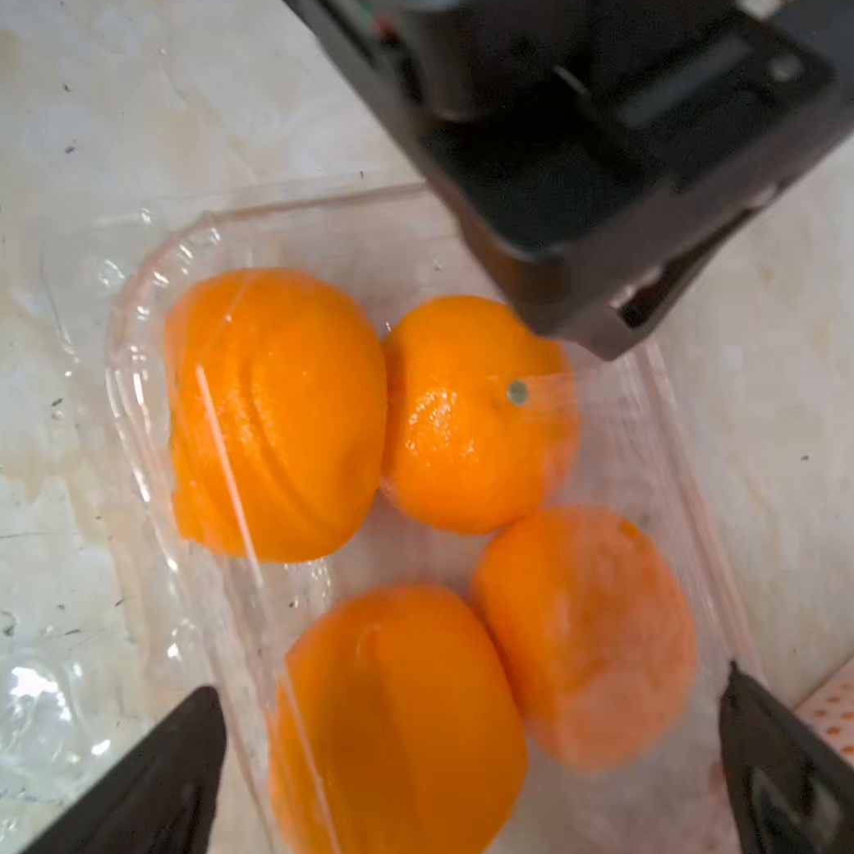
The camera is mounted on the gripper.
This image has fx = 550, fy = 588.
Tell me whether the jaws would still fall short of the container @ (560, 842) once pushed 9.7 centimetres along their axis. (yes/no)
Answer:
No
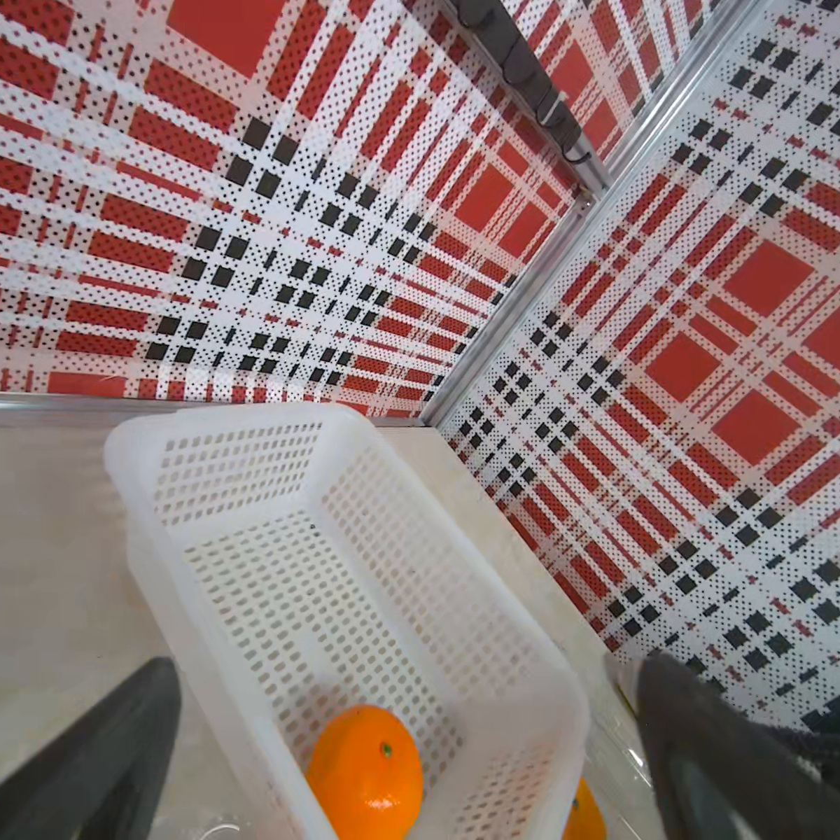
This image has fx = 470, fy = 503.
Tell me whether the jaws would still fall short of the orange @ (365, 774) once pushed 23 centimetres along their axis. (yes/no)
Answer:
No
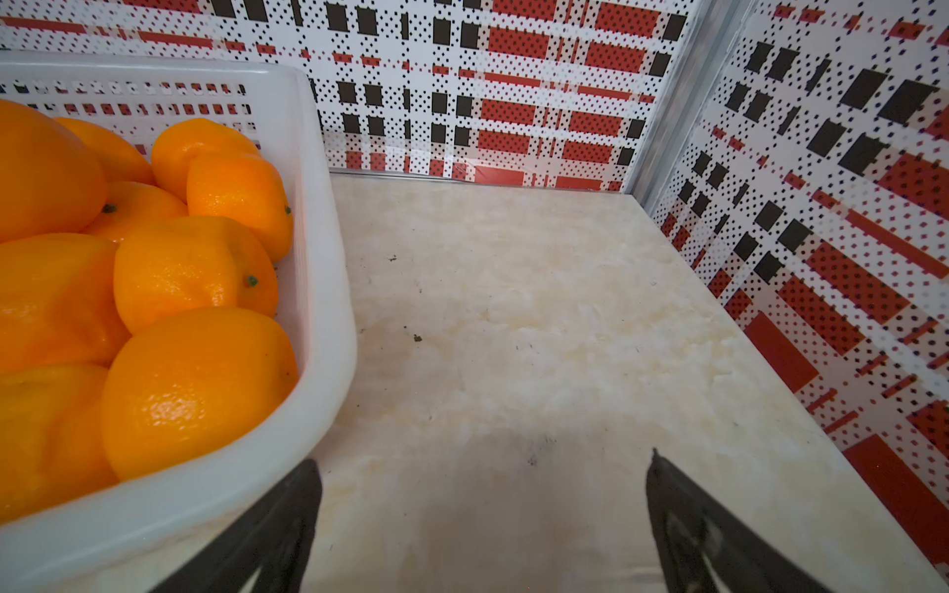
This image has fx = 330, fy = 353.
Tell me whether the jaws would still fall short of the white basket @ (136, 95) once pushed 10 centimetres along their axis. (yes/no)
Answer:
Yes
